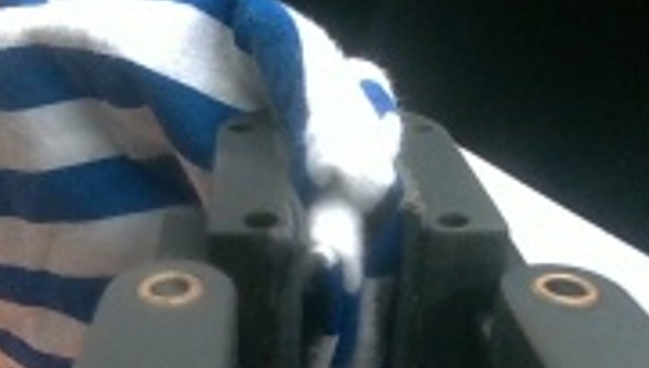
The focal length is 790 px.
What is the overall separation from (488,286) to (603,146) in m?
1.402

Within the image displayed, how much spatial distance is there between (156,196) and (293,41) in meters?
0.040

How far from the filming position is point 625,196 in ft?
4.568

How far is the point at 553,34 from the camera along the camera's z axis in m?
1.450

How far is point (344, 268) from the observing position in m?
0.091

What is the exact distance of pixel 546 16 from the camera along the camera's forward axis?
145.7 centimetres

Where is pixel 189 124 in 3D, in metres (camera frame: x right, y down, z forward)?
(-0.020, -0.009, 0.114)

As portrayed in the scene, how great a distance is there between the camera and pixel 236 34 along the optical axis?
0.115 m

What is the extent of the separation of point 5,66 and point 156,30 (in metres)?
0.029

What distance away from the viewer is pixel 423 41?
63.59 inches

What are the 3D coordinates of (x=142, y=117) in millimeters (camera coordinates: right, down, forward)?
(-29, -10, 123)

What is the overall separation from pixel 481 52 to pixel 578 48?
0.186m

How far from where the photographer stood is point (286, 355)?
0.087 metres

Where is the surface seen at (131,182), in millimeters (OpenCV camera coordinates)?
(-33, 0, 132)

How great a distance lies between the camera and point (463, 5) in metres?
1.555

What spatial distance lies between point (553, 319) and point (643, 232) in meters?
1.407

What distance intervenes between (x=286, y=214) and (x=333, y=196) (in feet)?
0.035

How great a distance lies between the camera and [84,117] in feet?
0.420
